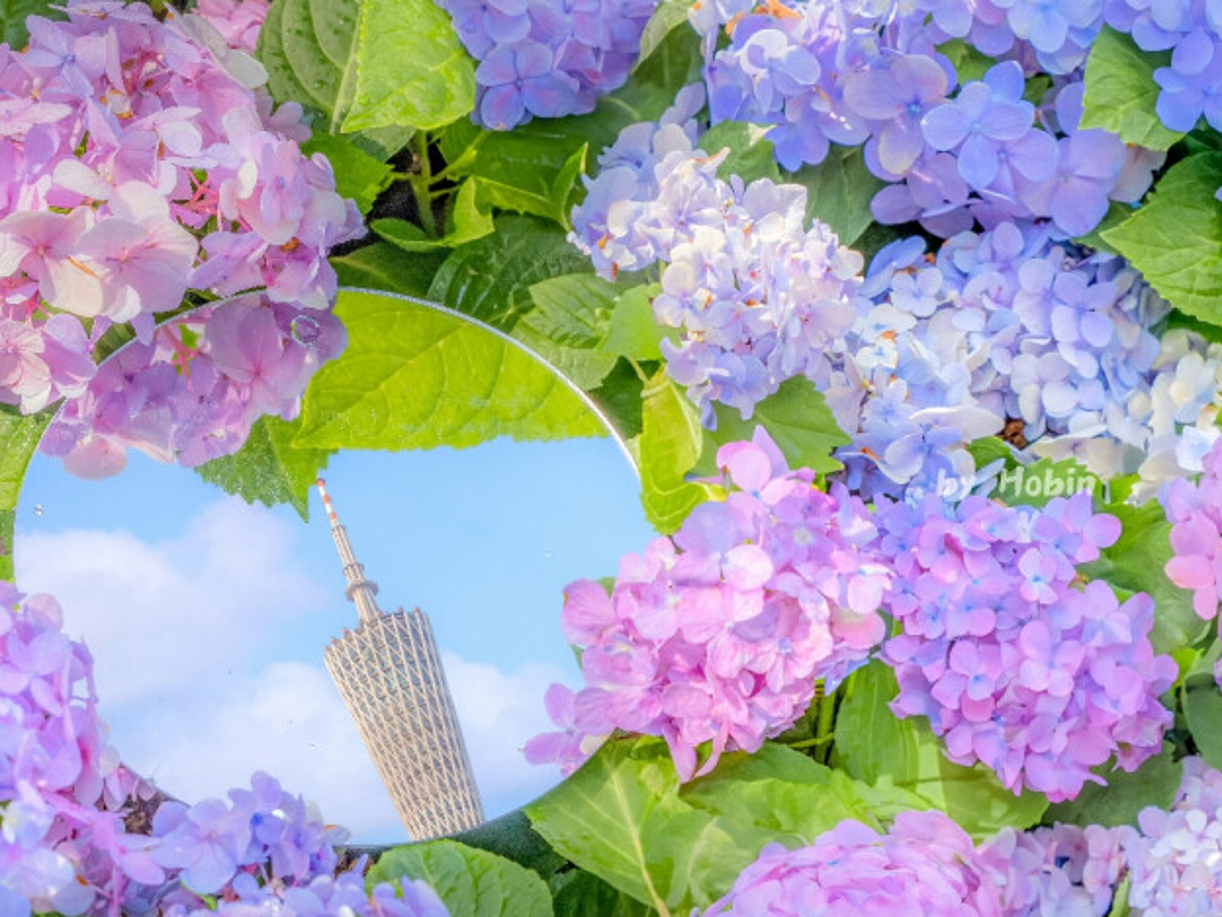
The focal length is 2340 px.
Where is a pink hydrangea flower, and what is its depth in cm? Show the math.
Location: (725, 618)
Opposite edges: (533, 759), (862, 508)
Apparent size = √((862 - 533)² + (759 - 508)²) = 414 px
True size ≈ 16.9 cm
Depth = focal length × true size / apparent size = 2340 × 16.9 / 414 = 95.5 cm
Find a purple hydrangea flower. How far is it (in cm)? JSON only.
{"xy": [18, 743], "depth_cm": 82.7}
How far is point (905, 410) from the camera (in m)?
1.033
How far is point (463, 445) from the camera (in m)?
1.052
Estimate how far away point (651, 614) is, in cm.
95.5
